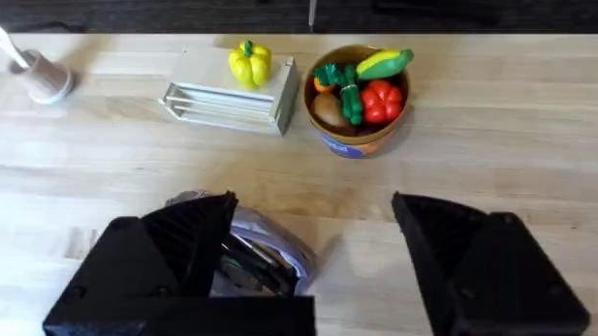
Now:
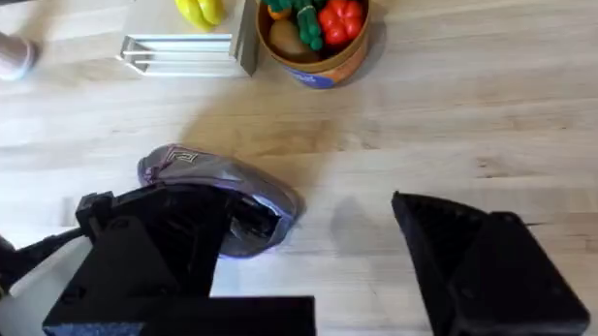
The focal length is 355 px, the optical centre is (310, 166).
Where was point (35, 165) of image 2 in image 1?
[49, 190]
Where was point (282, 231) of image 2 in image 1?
[300, 292]
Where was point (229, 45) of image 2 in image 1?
[270, 106]
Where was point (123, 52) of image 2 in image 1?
[166, 97]
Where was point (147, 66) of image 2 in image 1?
[184, 112]
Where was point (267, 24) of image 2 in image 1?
[312, 95]
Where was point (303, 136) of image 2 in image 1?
[327, 200]
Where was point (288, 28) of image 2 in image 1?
[331, 101]
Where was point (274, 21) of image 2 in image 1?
[319, 93]
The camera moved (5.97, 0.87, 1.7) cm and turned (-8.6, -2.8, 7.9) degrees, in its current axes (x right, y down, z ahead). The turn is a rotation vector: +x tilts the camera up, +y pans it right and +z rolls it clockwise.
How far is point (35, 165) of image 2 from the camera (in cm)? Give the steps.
Match in image 1: (49, 190)
Lens distortion: small
Without the rotation = (49, 190) rotated by (8.6, 2.8, -7.9) degrees = (78, 170)
Shift in x = 78 − 35 = 43 px
Pixels from centre = 78 − 310 = -232 px
Depth = (focal length × move right − pixels from centre × move ahead) ÷ shift = (355 × 5.97 − (-232) × 1.7) ÷ 43 = (2119.35 − (-394.4)) ÷ 43 = 2513.75 ÷ 43 = 58.5 cm
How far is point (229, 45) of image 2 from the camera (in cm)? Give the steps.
Match in image 1: (270, 106)
Lens distortion: small
Without the rotation = (270, 106) rotated by (8.6, 2.8, -7.9) degrees = (274, 55)
Shift in x = 274 − 229 = 45 px
Pixels from centre = 274 − 310 = -36 px
Depth = (focal length × move right − pixels from centre × move ahead) ÷ shift = (355 × 5.97 − (-36) × 1.7) ÷ 45 = (2119.35 − (-61.2)) ÷ 45 = 2180.55 ÷ 45 = 48.5 cm
